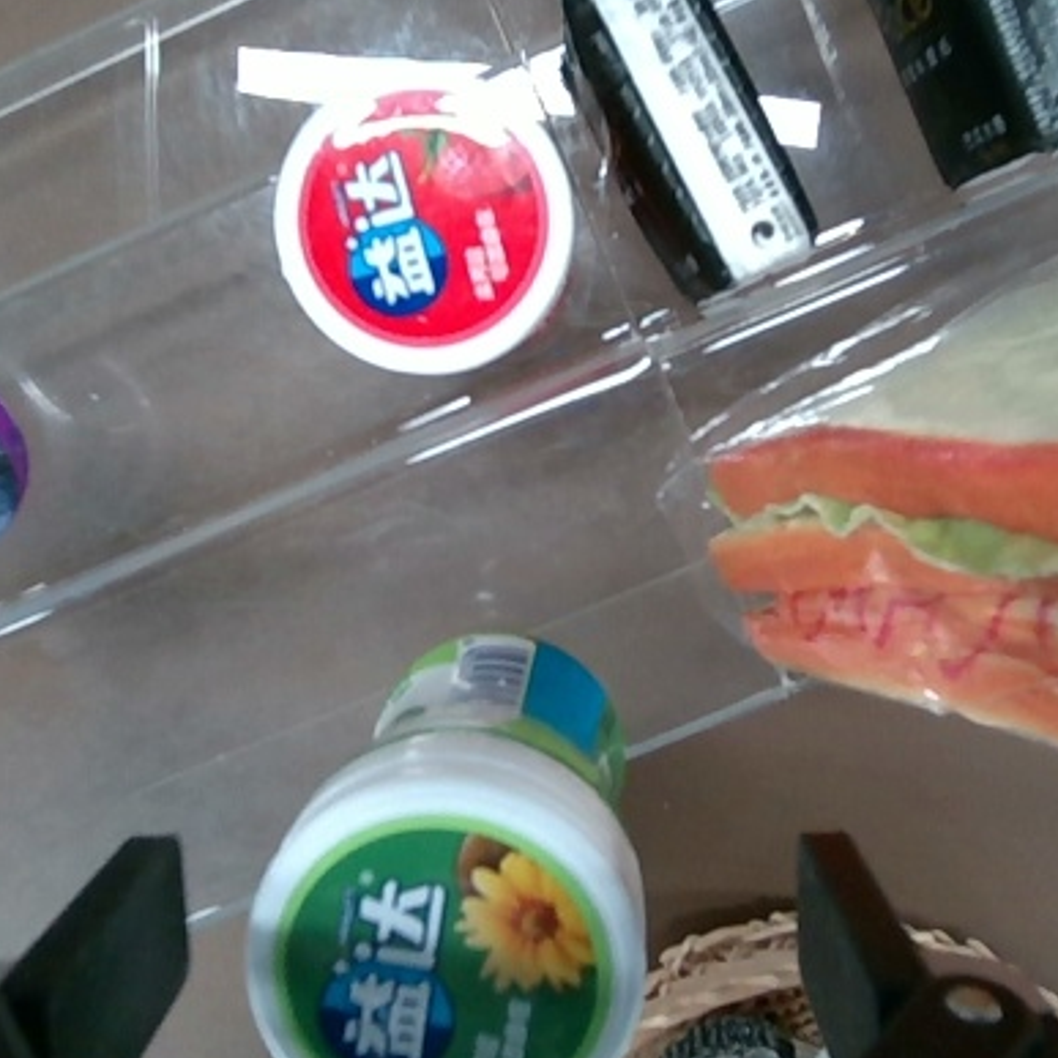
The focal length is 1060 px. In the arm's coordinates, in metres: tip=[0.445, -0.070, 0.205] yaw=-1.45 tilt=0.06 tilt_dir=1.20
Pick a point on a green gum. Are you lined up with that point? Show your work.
Green gum: pixel (444, 947)
Going straight down, the gripper lands at: (500, 844)
Offset right in the image ≈ -0.006 m
Offset up in the image ≈ -0.007 m
Image right, in the arm's axes = (cos(yaw), sin(yaw)) = (cos(-1.45), sin(-1.45)) = (0.121, -0.993)
Image up, in the arm's axes = (-sin(yaw), cos(yaw)) = (0.993, 0.121)
Move = offset right * image right + offset up * image up = -0.006 * (0.121, -0.993) + (-0.007) * (0.993, 0.121) = (-0.008, 0.005) m
Goal = tip + move = (0.445, -0.070) + (-0.008, 0.005) = (0.437, -0.065) m
Distance to move = sqrt((-0.008)^2 + 0.005^2) = 0.009 m
Lined up (within 0.02 m)? 0.009 < 0.02, so yes
